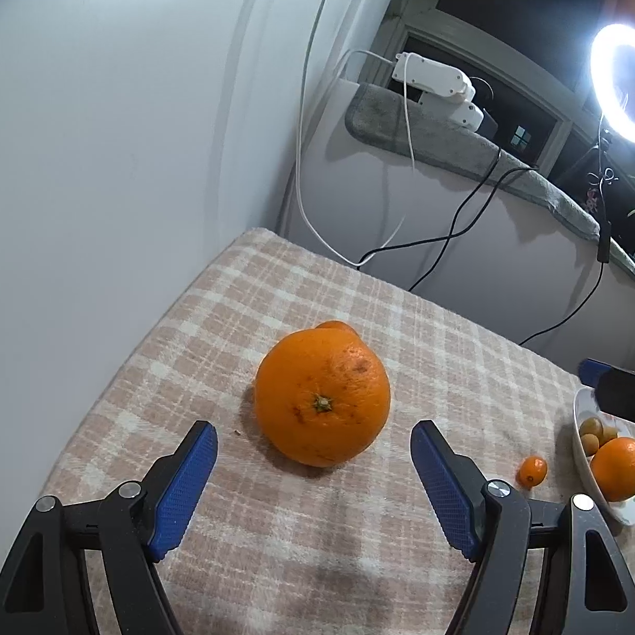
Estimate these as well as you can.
Give your best guess for how wide the large orange located at 321,388 is. [inches] Round it.
roughly 3 in
closer one? the large orange located at 321,388 / the grey padded ledge
the large orange
